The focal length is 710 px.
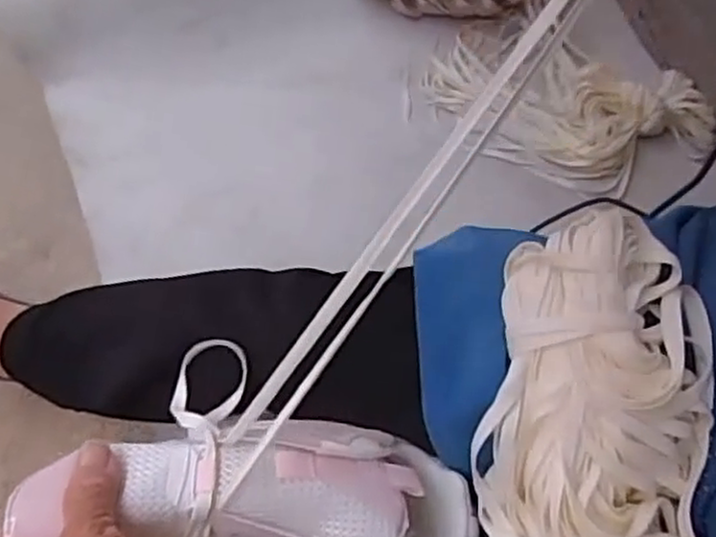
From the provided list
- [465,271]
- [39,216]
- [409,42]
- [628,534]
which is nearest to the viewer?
[628,534]

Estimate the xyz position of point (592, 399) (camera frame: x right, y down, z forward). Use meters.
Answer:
(0.122, 0.065, 0.377)

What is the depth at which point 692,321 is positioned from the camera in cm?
39.3

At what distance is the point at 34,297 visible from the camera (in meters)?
0.80

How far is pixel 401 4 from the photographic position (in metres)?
0.93

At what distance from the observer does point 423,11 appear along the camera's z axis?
3.062 feet

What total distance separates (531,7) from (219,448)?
30.45 inches

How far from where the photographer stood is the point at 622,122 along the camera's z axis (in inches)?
33.70

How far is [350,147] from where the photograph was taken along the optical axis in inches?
35.79

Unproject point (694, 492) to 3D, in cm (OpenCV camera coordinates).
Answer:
(17.3, 11.2, 38.1)

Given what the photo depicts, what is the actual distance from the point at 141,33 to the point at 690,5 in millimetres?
703

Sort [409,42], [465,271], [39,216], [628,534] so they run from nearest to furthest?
[628,534]
[465,271]
[39,216]
[409,42]

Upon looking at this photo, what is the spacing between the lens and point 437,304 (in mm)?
451

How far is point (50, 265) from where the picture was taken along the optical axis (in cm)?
81.0

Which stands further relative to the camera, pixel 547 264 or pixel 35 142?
pixel 35 142

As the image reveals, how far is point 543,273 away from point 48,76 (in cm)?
71.5

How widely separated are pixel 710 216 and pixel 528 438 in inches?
7.10

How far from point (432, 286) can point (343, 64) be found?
22.22 inches

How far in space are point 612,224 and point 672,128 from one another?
1.944 feet

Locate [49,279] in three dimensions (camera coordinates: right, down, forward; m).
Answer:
(-0.341, 0.007, 0.803)

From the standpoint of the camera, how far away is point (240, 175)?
0.90 m

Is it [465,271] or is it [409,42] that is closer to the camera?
[465,271]

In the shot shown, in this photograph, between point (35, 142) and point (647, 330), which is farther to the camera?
point (35, 142)
